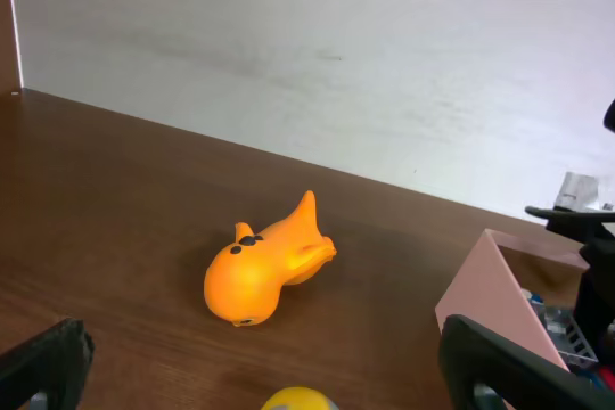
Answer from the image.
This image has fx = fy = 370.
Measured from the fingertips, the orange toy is 203 mm away.
